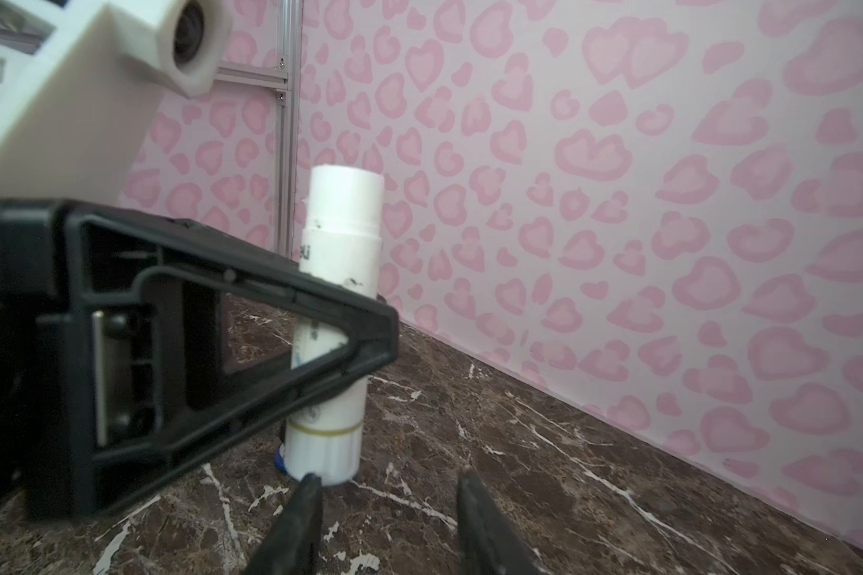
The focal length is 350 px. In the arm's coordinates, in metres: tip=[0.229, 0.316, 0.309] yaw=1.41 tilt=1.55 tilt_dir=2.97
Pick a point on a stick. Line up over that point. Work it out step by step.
Stick: pixel (343, 207)
Spot straight below the gripper: below the picture
Offset right in the picture ~ -0.018 m
Offset up in the picture ~ 0.038 m
Picture right, in the arm's axes = (cos(yaw), sin(yaw)) = (cos(1.41), sin(1.41)) = (0.160, 0.987)
Picture up, in the arm's axes = (-sin(yaw), cos(yaw)) = (-0.987, 0.160)
Move = offset right * picture right + offset up * picture up = -0.018 * (0.160, 0.987) + 0.038 * (-0.987, 0.160) = (-0.040, -0.012) m
Goal = tip + move = (0.229, 0.316) + (-0.040, -0.012) = (0.189, 0.304) m
Length of the move = sqrt((-0.040)**2 + (-0.012)**2) = 0.042 m
Already lined up (within 0.02 m)? 0.042 >= 0.02, so no
